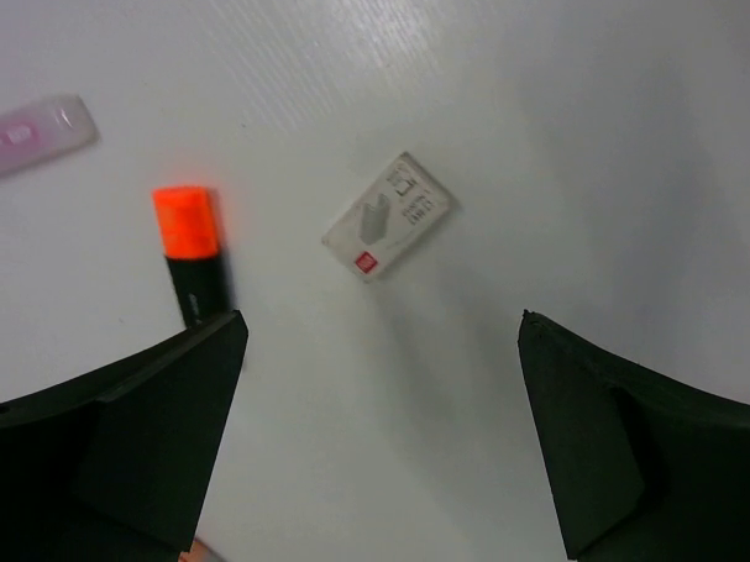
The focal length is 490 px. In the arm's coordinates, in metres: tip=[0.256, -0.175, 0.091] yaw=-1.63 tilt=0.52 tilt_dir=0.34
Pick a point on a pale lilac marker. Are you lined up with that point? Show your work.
Pale lilac marker: at (43, 136)
Spot straight below the gripper: (425, 235)
Gap right in the image ≈ -0.182 m
Gap up in the image ≈ 0.045 m
Image right, in the arm's axes = (cos(yaw), sin(yaw)) = (cos(-1.63), sin(-1.63)) = (-0.059, -0.998)
Image up, in the arm's axes = (-sin(yaw), cos(yaw)) = (0.998, -0.059)
Move = gap right · image right + gap up · image up = -0.182 · (-0.059, -0.998) + 0.045 · (0.998, -0.059) = (0.056, 0.179) m
Goal = tip + move = (0.256, -0.175) + (0.056, 0.179) = (0.312, 0.004) m
Distance to move = √(0.056² + 0.179²) = 0.188 m
Lined up (within 0.02 m)? 0.188 ≥ 0.02, so no
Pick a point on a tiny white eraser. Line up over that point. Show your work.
Tiny white eraser: at (387, 216)
Spot straight below the gripper: (425, 235)
Gap right in the image ≈ -0.015 m
Gap up in the image ≈ 0.012 m
Image right, in the arm's axes = (cos(yaw), sin(yaw)) = (cos(-1.63), sin(-1.63)) = (-0.059, -0.998)
Image up, in the arm's axes = (-sin(yaw), cos(yaw)) = (0.998, -0.059)
Move = gap right · image right + gap up · image up = -0.015 · (-0.059, -0.998) + 0.012 · (0.998, -0.059) = (0.013, 0.014) m
Goal = tip + move = (0.256, -0.175) + (0.013, 0.014) = (0.269, -0.161) m
Distance to move = √(0.013² + 0.014²) = 0.019 m
Lined up already (within 0.02 m)? 0.019 < 0.02, so yes
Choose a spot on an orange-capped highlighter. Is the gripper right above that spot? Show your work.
Orange-capped highlighter: at (192, 253)
Spot straight below the gripper: (425, 235)
Gap right in the image ≈ -0.111 m
Gap up in the image ≈ -0.010 m
Image right, in the arm's axes = (cos(yaw), sin(yaw)) = (cos(-1.63), sin(-1.63)) = (-0.059, -0.998)
Image up, in the arm's axes = (-sin(yaw), cos(yaw)) = (0.998, -0.059)
Move = gap right · image right + gap up · image up = -0.111 · (-0.059, -0.998) + (-0.010) · (0.998, -0.059) = (-0.003, 0.111) m
Goal = tip + move = (0.256, -0.175) + (-0.003, 0.111) = (0.253, -0.064) m
Distance to move = √((-0.003)² + 0.111²) = 0.111 m
Lined up (within 0.02 m)? 0.111 ≥ 0.02, so no
